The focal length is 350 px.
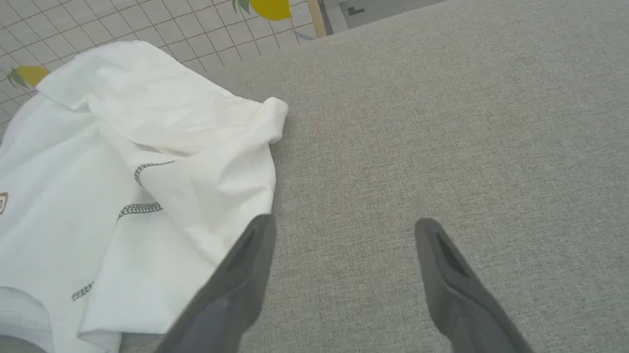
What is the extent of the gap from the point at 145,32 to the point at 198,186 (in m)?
0.700

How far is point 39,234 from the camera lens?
25.1cm

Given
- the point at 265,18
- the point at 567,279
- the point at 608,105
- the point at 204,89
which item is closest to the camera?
the point at 567,279

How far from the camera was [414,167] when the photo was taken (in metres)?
0.221

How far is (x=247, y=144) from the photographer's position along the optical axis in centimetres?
22.7

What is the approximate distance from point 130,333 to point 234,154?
0.394 feet

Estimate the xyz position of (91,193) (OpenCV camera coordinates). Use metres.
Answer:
(-0.163, 0.013, 0.262)

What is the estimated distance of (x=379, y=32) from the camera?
331 millimetres

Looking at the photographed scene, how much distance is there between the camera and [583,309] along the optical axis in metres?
0.155

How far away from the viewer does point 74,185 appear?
0.268 meters

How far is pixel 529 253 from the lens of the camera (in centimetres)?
17.5

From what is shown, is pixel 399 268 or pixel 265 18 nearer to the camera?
pixel 399 268

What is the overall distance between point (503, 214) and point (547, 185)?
0.109 ft

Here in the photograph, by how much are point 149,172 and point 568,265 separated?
0.236m

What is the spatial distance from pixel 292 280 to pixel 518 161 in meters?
0.153

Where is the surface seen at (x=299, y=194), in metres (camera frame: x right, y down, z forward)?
(-0.009, 0.012, 0.230)

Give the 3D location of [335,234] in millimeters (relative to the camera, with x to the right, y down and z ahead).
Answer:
(13, 35, 206)

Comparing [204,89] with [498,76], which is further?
[204,89]

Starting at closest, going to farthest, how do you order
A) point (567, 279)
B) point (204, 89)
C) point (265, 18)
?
point (567, 279)
point (204, 89)
point (265, 18)

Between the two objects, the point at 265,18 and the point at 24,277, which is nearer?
the point at 24,277

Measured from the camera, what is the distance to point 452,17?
31.8 centimetres

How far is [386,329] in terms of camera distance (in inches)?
6.70

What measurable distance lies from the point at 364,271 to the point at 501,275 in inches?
2.75
